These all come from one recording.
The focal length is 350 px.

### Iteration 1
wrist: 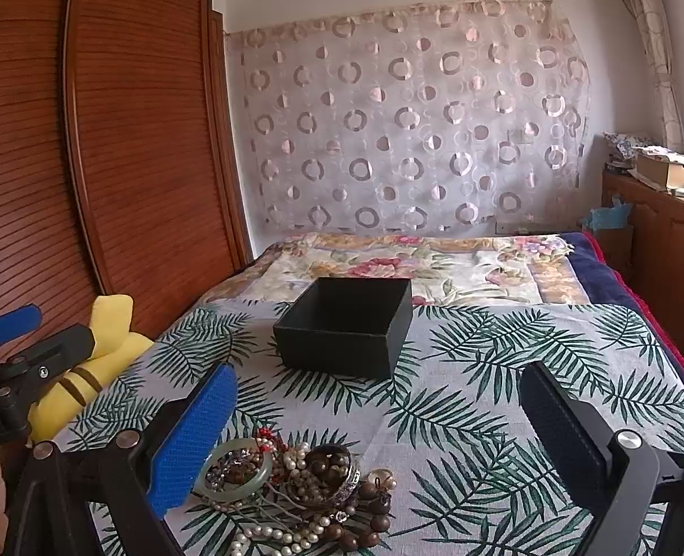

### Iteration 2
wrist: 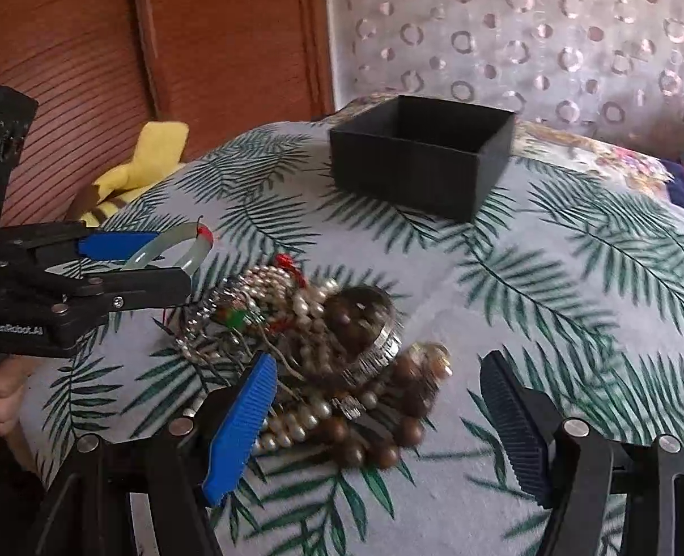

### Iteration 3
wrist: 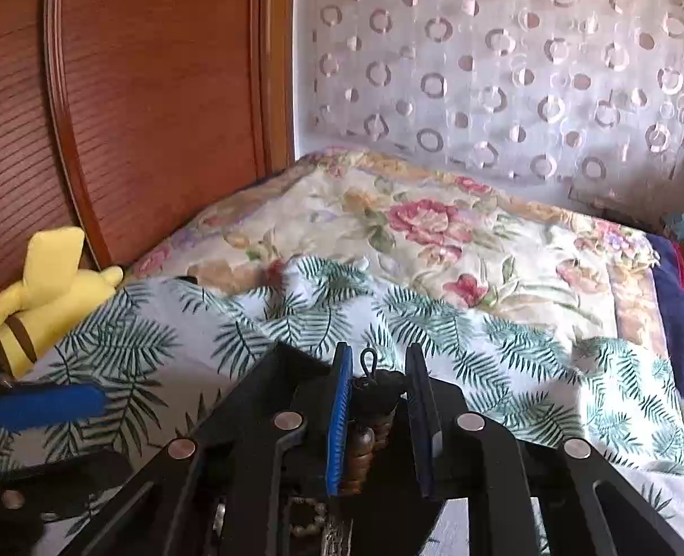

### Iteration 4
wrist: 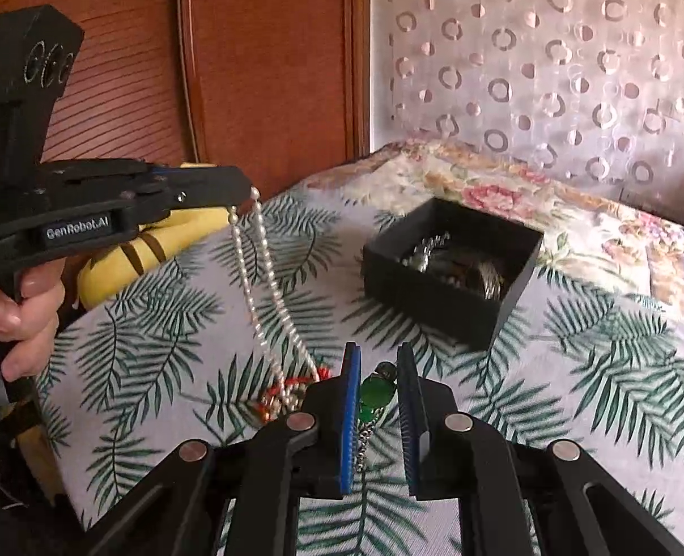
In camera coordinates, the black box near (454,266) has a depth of 33 cm.
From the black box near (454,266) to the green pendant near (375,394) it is 25 cm.
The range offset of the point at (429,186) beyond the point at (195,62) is 42 cm.
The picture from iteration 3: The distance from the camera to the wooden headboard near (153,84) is 72 cm.
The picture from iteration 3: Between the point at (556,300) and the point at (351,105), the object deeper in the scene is the point at (351,105).
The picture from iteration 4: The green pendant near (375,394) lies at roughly 11 cm from the camera.
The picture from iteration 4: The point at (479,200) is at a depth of 108 cm.
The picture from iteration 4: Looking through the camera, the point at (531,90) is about 156 cm away.
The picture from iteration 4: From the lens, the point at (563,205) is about 106 cm away.
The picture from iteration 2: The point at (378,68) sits 199 cm from the camera.
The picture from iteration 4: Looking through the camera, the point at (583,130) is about 149 cm away.
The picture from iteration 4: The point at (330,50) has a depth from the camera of 111 cm.
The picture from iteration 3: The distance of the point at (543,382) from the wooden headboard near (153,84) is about 112 cm.
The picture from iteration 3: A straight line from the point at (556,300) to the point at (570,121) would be 126 cm long.
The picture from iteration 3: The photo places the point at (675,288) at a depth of 69 cm.
